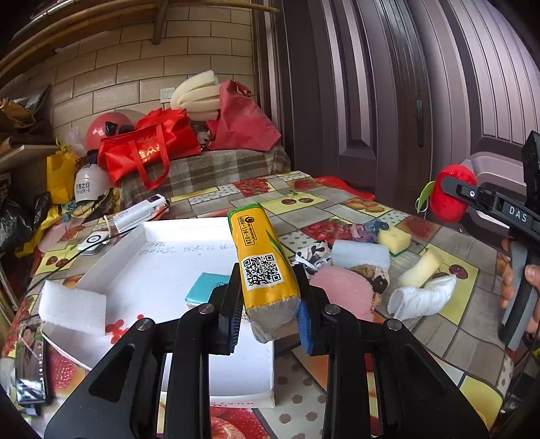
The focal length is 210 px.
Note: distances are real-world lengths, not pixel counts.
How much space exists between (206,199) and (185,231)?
23.4 centimetres

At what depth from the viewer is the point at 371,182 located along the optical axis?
0.793m

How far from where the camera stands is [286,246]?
0.345 meters

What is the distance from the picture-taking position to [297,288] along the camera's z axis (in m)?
0.088

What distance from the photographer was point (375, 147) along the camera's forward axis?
2.392 ft

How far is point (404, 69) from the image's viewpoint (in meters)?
0.393

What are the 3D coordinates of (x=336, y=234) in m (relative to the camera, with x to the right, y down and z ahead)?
(0.126, 0.025, 0.365)

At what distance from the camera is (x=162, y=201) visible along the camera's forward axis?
1.539 feet

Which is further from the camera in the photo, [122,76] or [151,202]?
[122,76]

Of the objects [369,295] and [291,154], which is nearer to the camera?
[369,295]

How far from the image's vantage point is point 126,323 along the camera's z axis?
17.8cm

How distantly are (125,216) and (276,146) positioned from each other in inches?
25.80

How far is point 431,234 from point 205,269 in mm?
419

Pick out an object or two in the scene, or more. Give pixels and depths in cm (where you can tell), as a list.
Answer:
- white foam block (73, 307)
- white tray (162, 257): 31.4 cm
- counter (354, 216): 42.7 cm
- teal box (206, 285): 21.0 cm
- white sock (422, 297): 15.6 cm
- yellow tissue pack (262, 257): 9.9 cm

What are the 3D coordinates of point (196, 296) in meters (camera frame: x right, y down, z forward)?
(-0.072, 0.077, 0.194)

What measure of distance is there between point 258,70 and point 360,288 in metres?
1.173

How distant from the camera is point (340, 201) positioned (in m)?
0.517

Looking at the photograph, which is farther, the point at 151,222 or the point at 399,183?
the point at 399,183
